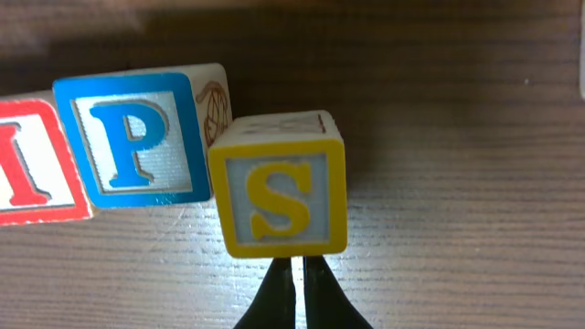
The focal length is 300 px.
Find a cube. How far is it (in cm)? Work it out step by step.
Location: (277, 155)
Endpoints: (215, 191), (344, 180)
Span in pixels = sqrt((344 - 215)^2 + (191 - 180)^2) = 129 px
Real span ≈ 2.9 cm
Depth = focal length * real span / span in pixels = 300 * 2.9 / 129 = 6.7 cm
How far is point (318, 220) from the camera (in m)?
0.069
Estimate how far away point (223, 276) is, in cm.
11.3
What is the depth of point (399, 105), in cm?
8.9
